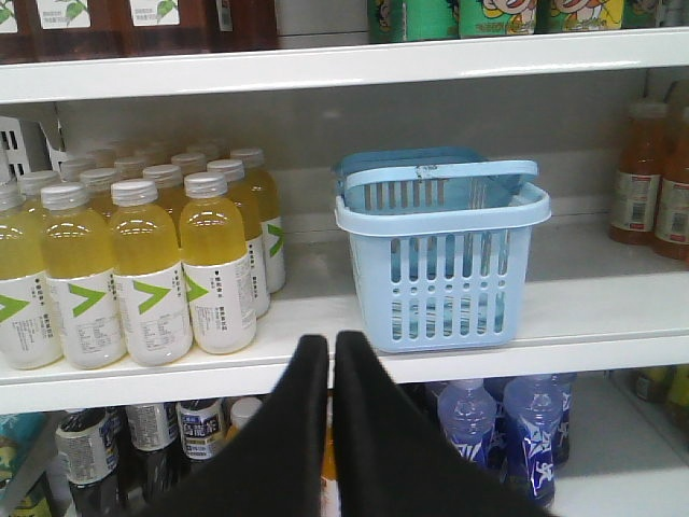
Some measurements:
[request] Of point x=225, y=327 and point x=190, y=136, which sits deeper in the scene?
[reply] Point x=190, y=136
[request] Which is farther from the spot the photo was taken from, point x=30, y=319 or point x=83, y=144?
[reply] Point x=83, y=144
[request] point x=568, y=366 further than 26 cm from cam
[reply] Yes
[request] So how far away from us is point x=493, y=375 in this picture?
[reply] Roughly 54.7 cm
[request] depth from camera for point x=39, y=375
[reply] Roughly 54.3 cm
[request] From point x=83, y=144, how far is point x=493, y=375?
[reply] Roughly 66.4 cm
